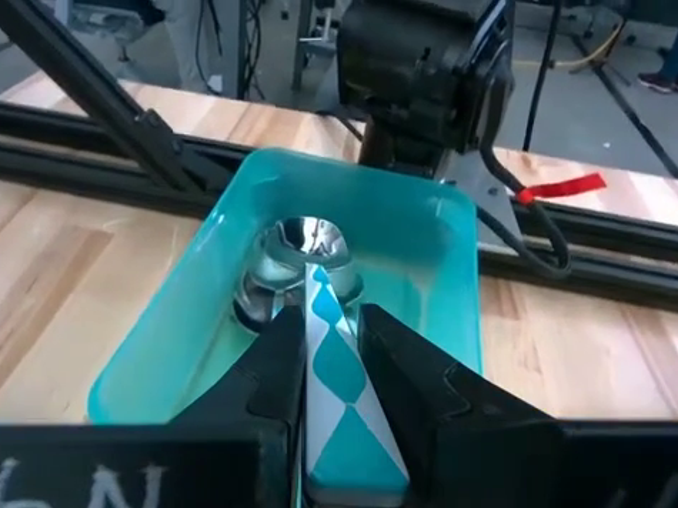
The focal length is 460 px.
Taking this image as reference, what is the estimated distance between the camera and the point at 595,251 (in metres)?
0.344

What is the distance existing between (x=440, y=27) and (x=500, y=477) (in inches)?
8.54

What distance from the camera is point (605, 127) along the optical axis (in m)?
2.651

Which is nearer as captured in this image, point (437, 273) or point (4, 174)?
point (437, 273)

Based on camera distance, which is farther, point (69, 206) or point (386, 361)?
point (69, 206)

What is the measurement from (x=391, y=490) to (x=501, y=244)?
0.866 feet

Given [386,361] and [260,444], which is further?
[386,361]

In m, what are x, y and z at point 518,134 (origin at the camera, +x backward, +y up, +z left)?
(-2.399, 0.596, -0.890)

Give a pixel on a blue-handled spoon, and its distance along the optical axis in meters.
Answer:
[334,354], 0.087 meters

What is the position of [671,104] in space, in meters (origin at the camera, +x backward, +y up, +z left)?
(-3.073, 0.933, -2.067)

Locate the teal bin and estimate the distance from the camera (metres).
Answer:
(427, 290), 0.284 metres

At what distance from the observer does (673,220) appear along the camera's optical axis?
0.401 meters

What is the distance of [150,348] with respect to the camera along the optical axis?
169mm

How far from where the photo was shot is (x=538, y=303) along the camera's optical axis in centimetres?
30.5

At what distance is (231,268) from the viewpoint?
250 millimetres

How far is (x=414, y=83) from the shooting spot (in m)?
0.232

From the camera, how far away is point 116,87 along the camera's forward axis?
10.48 inches

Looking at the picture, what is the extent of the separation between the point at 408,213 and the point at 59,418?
0.208m

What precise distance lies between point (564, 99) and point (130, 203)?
313.3cm
